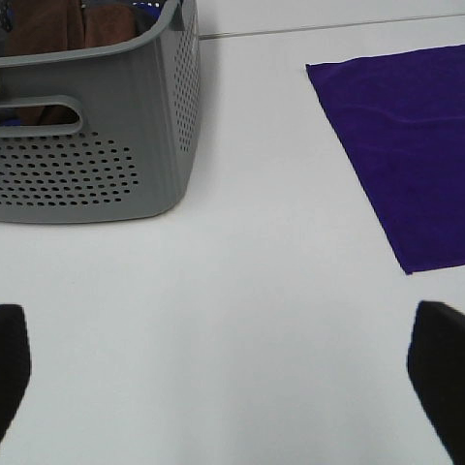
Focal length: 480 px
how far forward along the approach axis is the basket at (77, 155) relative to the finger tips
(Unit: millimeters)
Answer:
286 millimeters
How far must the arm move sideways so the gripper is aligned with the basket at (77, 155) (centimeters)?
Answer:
Left: 11.4 centimeters
